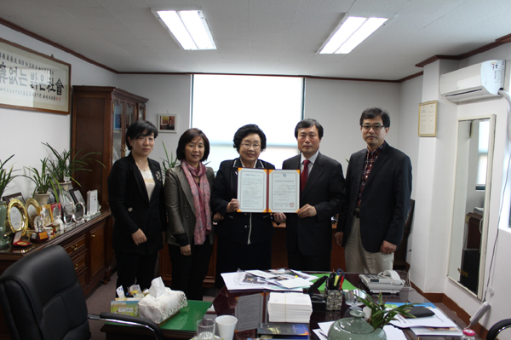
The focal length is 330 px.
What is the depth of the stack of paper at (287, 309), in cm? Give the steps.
Opposite edges: (267, 307), (312, 307)
Actual size across the view ≈ 21.0 cm
Size in the image = 312 - 267 = 45 px
Depth = focal length · actual size / size in the image = 330 · 21.0 / 45 = 154.0 cm
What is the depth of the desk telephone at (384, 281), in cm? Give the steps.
Opposite edges: (363, 283), (405, 280)
Actual size across the view ≈ 24.4 cm
Size in the image = √((405 - 363)² + (283 - 280)²) = 42 px
Depth = focal length · actual size / size in the image = 330 · 24.4 / 42 = 191.7 cm
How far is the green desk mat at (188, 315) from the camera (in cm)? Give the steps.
Opposite edges: (159, 326), (211, 302)
Actual size across the view ≈ 31.8 cm
Size in the image = √((211 - 159)² + (326 - 302)²) = 57 px
Depth = focal length · actual size / size in the image = 330 · 31.8 / 57 = 184.1 cm
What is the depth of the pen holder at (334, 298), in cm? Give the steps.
Opposite edges: (333, 289), (333, 310)
Actual size across the view ≈ 11.0 cm
Size in the image = 310 - 289 = 21 px
Depth = focal length · actual size / size in the image = 330 · 11.0 / 21 = 172.9 cm
